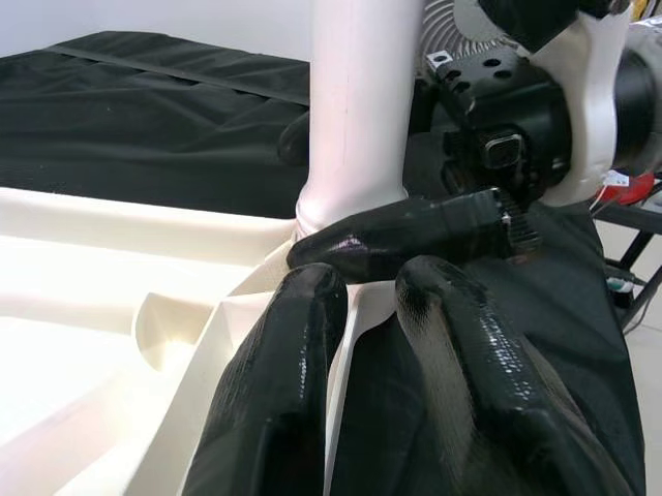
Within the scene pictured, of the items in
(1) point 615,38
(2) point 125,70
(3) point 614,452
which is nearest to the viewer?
(1) point 615,38

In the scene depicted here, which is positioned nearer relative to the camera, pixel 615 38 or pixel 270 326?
pixel 270 326

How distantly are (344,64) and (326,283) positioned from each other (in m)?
0.09

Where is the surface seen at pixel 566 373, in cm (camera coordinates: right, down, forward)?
(10.9, 5.8, 19.4)

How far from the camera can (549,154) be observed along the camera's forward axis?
139mm

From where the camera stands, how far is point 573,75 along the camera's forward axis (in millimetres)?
128

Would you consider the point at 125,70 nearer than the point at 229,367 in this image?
No

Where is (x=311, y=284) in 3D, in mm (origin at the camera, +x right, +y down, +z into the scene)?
(-4, 7, 79)

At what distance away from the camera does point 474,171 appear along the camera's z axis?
0.16 m

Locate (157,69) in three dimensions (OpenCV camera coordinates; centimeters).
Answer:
(-17.5, -17.9, 41.8)

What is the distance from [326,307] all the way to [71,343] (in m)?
0.15

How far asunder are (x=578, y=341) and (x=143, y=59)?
462 millimetres

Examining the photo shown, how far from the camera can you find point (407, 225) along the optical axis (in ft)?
0.42

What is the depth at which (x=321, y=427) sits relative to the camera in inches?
2.43

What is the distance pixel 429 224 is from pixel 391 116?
4.5 cm

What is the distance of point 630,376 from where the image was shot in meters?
0.20

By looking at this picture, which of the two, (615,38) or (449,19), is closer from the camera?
(615,38)

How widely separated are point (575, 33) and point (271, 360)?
0.404 feet

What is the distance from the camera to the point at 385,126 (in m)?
0.15

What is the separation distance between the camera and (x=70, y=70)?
40.9cm

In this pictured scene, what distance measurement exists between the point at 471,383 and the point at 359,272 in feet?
0.24

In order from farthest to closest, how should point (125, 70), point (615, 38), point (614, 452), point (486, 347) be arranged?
point (125, 70), point (614, 452), point (615, 38), point (486, 347)

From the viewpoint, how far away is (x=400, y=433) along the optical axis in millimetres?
162
